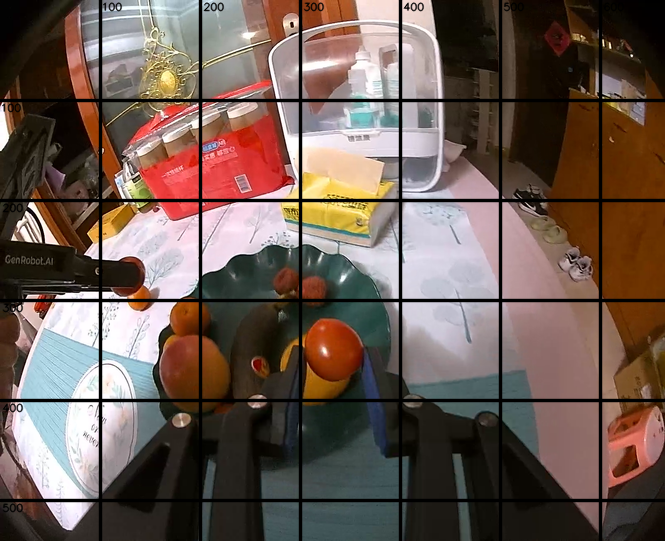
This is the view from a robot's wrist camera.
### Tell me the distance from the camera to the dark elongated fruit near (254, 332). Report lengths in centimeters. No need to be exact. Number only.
21

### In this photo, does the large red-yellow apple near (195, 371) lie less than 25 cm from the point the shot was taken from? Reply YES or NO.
YES

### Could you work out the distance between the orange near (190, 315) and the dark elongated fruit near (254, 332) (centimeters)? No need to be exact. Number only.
8

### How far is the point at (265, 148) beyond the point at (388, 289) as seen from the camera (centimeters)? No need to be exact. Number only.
13

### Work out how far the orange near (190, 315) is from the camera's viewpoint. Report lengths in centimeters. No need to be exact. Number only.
23

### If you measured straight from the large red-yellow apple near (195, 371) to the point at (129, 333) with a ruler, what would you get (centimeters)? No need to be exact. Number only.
22

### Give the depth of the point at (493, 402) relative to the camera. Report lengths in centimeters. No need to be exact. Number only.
17

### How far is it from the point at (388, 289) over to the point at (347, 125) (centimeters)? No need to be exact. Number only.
25

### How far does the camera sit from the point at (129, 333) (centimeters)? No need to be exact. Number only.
28

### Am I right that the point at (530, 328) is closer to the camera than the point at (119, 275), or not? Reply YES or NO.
NO

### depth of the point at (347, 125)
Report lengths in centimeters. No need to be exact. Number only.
33

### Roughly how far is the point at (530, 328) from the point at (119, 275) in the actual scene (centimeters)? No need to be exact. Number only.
36

